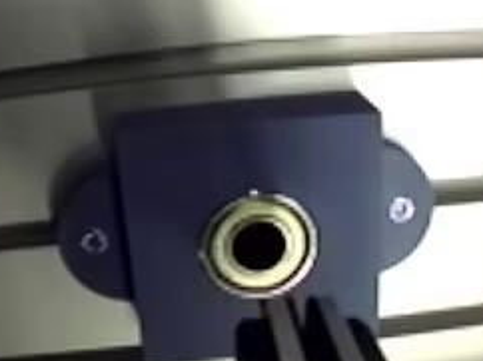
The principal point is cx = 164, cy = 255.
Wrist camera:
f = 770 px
Q: If the camera's axes are x right, y down, z forward, what are the coordinates of the small screw relative to the camera, in mm?
A: (-20, -5, 236)
Q: Camera-frame coordinates of the bearing (x right, y down, z forward), in mm?
A: (16, -3, 220)
Q: Determine the 3D coordinates of the dark housing in the camera frame, defined as x right, y down, z forward, and express them in mm.
A: (44, -23, 212)
